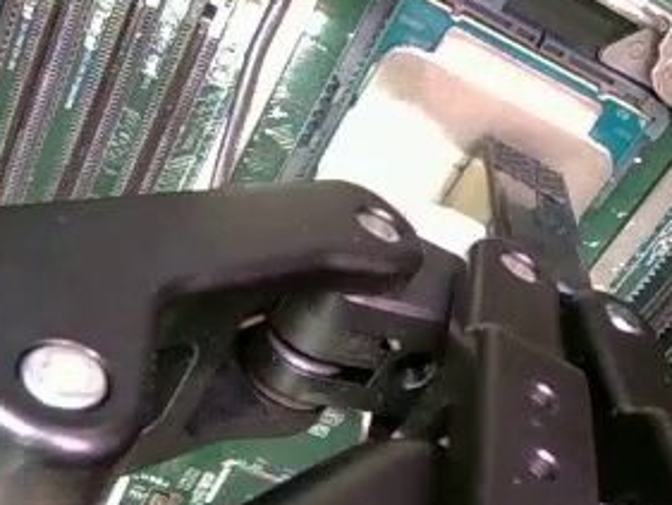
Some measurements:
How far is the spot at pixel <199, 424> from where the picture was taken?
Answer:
109 millimeters
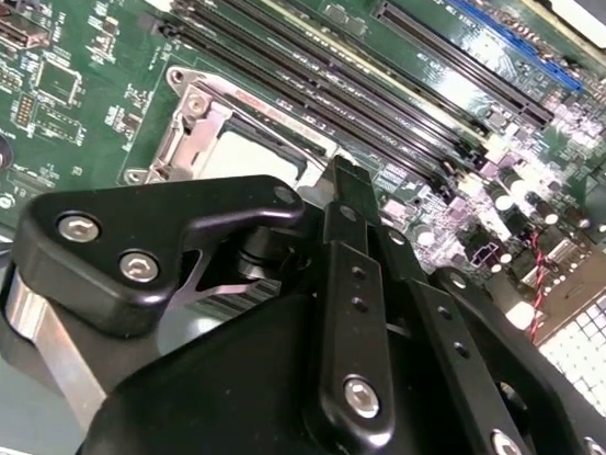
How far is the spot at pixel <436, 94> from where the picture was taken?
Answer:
186 millimeters
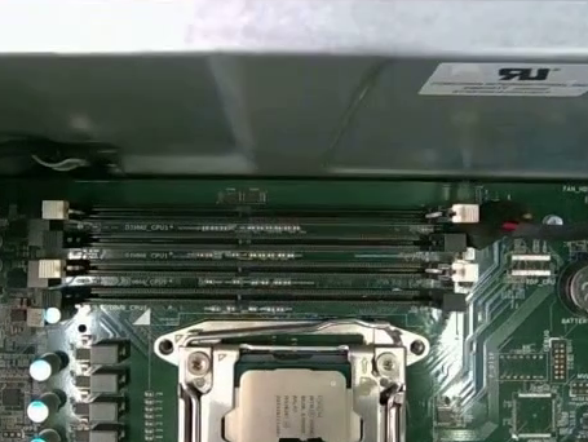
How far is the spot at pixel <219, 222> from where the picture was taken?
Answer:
191 millimeters
